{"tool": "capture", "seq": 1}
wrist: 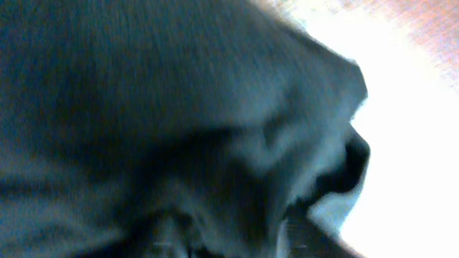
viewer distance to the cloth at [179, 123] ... 8.9 cm
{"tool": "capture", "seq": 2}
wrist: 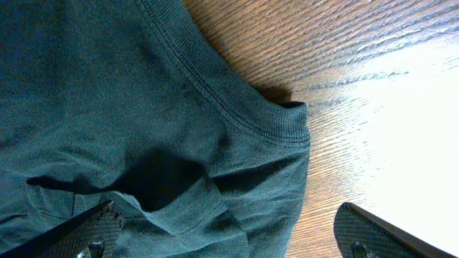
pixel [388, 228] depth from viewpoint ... 6.9 cm
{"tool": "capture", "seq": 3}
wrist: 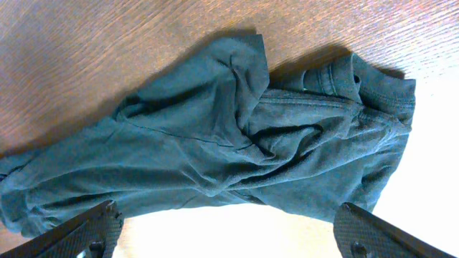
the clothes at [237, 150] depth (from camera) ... 22.4 cm
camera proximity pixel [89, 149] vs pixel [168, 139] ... pixel [168, 139]
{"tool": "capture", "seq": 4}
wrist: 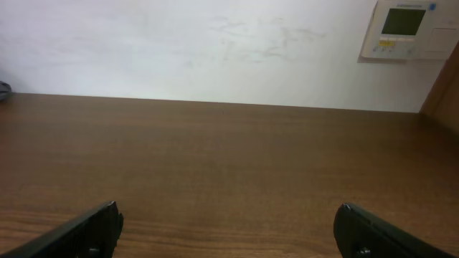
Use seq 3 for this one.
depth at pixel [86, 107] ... 32.2 cm
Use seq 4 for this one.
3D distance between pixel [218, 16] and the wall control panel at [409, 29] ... 43.1 cm
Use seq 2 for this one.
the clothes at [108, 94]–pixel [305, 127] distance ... 12.1 cm
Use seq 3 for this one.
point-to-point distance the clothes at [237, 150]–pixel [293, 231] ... 15.8 cm
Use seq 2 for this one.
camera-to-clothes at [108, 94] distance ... 14.4 cm
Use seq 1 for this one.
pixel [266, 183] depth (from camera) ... 10.1 cm
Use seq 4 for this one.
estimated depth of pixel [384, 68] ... 57.8 cm
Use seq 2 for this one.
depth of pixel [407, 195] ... 14.9 cm
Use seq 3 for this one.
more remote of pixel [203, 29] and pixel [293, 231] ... pixel [293, 231]
